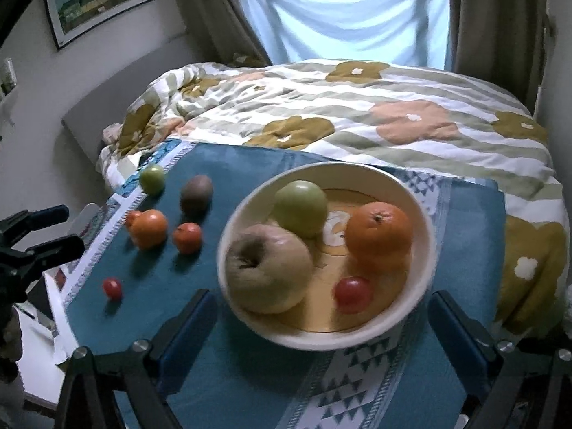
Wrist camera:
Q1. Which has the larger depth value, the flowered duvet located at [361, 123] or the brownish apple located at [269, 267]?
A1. the flowered duvet

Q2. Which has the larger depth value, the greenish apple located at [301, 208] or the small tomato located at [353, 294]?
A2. the greenish apple

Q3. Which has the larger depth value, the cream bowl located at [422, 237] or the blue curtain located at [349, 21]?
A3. the blue curtain

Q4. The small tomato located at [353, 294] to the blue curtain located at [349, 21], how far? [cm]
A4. ~153.3cm

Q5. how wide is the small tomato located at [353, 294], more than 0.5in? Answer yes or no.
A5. yes

